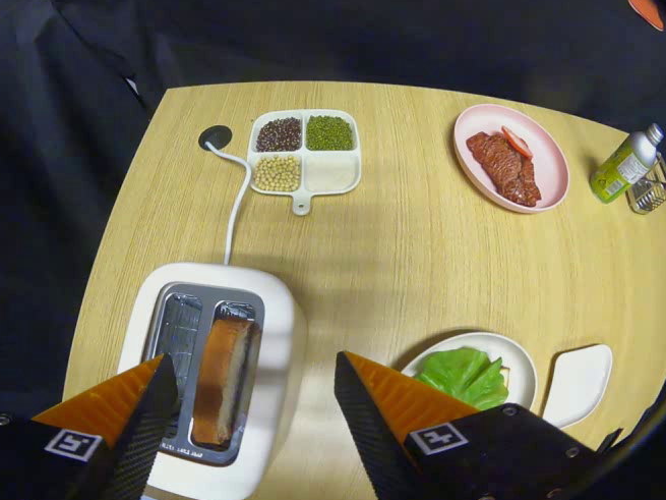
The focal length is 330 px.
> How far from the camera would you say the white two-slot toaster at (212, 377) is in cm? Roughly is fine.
15 centimetres.
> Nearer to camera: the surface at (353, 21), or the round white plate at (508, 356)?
the round white plate at (508, 356)
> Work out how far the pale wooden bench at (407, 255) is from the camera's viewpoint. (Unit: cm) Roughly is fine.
I'd estimate 42 centimetres.
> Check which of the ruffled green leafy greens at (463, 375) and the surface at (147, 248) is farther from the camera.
The surface at (147, 248) lies farther out.
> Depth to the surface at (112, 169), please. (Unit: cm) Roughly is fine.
The surface at (112, 169) sits about 77 centimetres away.
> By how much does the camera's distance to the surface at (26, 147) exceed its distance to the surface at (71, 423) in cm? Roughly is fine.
44 centimetres behind.
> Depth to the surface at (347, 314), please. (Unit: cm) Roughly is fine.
About 39 centimetres.
